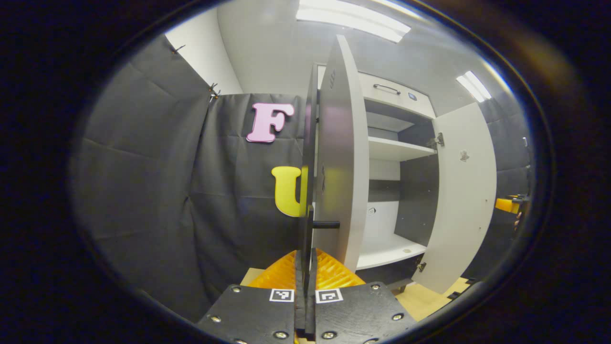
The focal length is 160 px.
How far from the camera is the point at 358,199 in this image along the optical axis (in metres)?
0.13

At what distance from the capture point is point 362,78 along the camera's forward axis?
40.7cm

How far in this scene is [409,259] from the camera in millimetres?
478

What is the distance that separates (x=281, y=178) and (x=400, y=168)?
649mm

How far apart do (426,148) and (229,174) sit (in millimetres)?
954

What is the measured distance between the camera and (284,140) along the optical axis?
85.3 cm

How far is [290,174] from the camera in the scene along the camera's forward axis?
2.622 ft

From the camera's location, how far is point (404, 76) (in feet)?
3.51

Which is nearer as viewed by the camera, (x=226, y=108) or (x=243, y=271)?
(x=243, y=271)

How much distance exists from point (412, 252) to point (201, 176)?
112.6cm

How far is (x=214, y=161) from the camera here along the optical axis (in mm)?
767

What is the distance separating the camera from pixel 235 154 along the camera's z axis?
0.80 m

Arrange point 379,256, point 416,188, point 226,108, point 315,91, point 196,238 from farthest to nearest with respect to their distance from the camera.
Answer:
point 226,108 → point 196,238 → point 416,188 → point 379,256 → point 315,91

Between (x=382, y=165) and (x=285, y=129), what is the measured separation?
1.945 feet

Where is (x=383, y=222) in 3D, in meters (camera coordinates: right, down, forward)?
(0.407, 0.283, 0.685)

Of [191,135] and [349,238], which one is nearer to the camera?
[349,238]

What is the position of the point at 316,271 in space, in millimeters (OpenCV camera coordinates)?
(8, 83, 95)

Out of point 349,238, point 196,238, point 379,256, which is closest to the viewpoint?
point 349,238

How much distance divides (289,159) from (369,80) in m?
0.60

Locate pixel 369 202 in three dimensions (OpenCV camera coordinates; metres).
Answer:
(0.310, 0.153, 0.684)

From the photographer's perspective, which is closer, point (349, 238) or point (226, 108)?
point (349, 238)

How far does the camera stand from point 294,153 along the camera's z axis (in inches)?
33.17

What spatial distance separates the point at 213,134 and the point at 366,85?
0.87 metres
